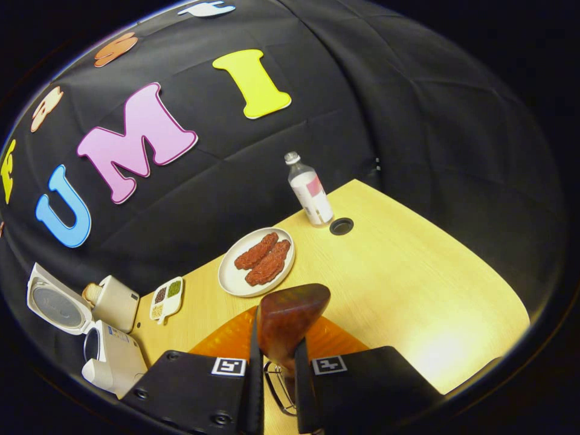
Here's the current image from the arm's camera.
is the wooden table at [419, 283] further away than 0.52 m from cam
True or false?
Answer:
False
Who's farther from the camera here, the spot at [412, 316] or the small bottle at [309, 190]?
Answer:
small bottle at [309, 190]
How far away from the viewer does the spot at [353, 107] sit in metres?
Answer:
0.639
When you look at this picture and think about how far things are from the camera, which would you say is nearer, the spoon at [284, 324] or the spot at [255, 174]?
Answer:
spoon at [284, 324]
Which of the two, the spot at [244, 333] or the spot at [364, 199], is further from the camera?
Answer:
spot at [364, 199]
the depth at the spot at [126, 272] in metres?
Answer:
0.535
